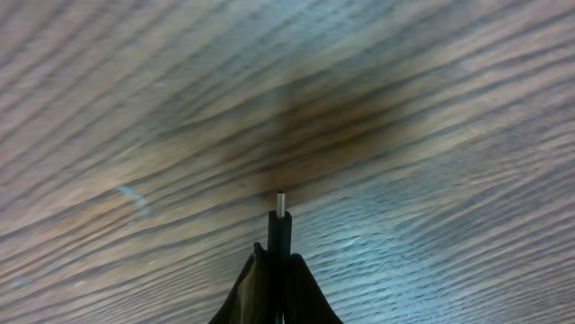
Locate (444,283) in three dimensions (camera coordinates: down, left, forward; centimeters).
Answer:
(5.1, -6.7, 12.0)

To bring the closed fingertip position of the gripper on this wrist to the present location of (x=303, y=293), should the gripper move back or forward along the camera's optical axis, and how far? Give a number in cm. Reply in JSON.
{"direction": "back", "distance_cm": 2.9}

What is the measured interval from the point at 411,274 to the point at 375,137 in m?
0.061

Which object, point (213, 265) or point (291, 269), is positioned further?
point (213, 265)

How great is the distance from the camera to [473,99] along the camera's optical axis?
10.1 centimetres

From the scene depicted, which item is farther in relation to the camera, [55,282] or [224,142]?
[55,282]

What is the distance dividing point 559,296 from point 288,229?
0.369 ft

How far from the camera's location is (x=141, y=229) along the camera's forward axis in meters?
0.128

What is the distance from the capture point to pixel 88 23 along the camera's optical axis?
0.107m

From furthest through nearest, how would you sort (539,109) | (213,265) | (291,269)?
(213,265) > (539,109) > (291,269)

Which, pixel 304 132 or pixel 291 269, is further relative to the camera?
pixel 304 132

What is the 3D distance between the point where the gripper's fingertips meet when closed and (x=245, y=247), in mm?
35

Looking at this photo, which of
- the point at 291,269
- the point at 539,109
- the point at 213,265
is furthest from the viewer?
the point at 213,265

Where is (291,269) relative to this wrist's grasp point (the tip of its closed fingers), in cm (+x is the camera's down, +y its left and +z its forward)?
(-0.5, -0.2, -1.5)

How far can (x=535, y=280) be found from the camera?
116 mm

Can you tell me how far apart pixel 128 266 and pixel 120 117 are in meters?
0.069

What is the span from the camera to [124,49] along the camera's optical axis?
0.356 ft

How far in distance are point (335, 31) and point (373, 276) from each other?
98mm

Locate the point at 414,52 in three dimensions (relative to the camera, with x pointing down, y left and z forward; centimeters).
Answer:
(-3.7, -4.4, 9.9)

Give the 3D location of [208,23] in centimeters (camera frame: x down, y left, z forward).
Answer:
(-4.9, 2.7, 10.3)

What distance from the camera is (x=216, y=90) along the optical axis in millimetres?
109

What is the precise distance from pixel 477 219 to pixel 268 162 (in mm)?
84

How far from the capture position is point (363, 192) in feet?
0.373

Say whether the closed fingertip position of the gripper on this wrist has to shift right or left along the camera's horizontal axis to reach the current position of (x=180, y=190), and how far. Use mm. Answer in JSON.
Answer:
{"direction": "left", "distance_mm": 43}

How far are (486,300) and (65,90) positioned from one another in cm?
19.2

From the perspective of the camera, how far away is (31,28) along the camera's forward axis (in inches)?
4.33

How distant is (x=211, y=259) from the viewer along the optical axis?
0.128 m
